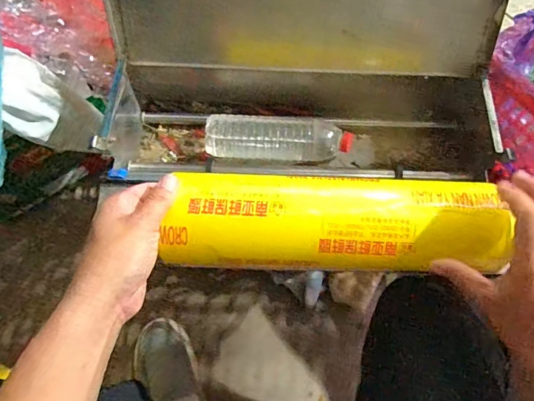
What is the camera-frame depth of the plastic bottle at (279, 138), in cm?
61.4
